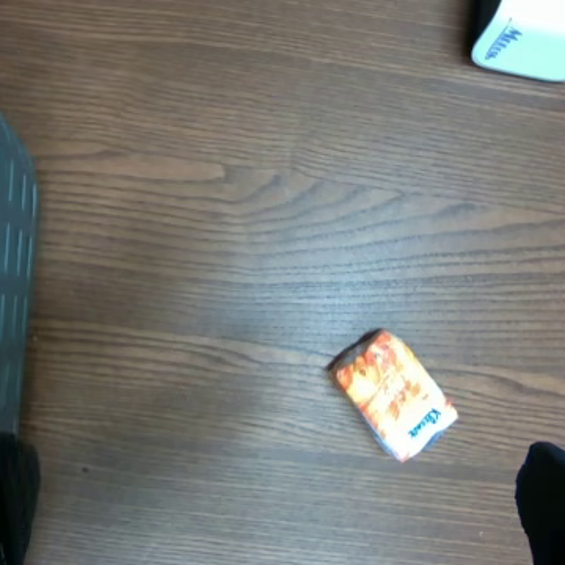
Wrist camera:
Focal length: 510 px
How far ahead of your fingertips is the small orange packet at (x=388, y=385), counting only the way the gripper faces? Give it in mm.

approximately 202 mm

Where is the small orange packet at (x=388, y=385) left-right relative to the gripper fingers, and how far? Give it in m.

right 0.076 m

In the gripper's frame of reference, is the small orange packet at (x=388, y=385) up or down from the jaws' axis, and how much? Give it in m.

down 0.136 m

